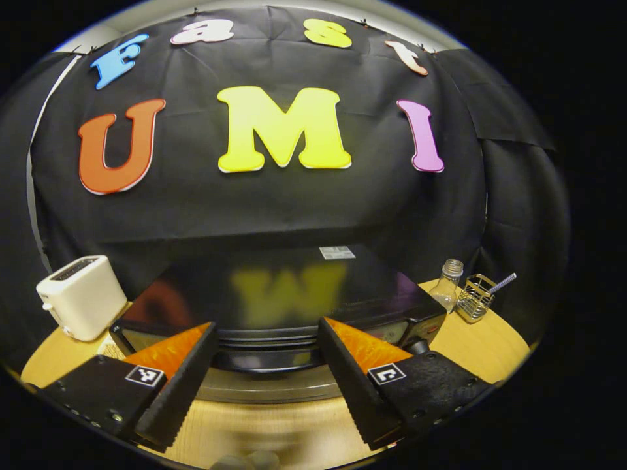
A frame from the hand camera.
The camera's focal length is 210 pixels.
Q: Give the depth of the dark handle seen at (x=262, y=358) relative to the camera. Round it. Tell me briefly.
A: Looks like 5 in.
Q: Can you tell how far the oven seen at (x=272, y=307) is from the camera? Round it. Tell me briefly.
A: About 7 in.
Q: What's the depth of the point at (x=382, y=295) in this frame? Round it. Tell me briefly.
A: 7 in, roughly.
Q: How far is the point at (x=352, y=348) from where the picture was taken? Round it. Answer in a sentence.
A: It's about 4 in away.
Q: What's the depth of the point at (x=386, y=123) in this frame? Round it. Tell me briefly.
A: Somewhere near 20 in.
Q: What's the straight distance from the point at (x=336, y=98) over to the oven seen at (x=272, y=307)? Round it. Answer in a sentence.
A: I get 23 in.
